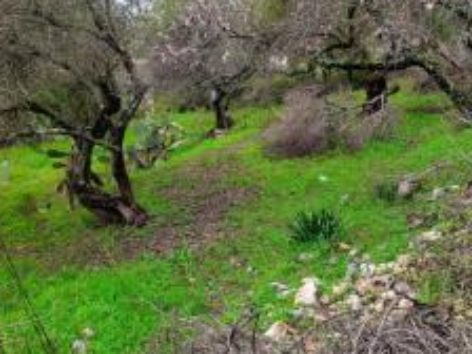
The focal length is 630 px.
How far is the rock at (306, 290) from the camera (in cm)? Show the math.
Opposite edges: (306, 277), (306, 306)
Actual span ≈ 25.5 cm
Span in the image = 306 − 277 = 29 px
Depth = focal length × actual span / span in the image = 630 × 25.5 / 29 = 554.0 cm
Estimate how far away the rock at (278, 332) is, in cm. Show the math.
Opposite edges: (264, 332), (293, 332)
Actual span ≈ 19.8 cm
Span in the image = 293 − 264 = 29 px
Depth = focal length × actual span / span in the image = 630 × 19.8 / 29 = 430.1 cm
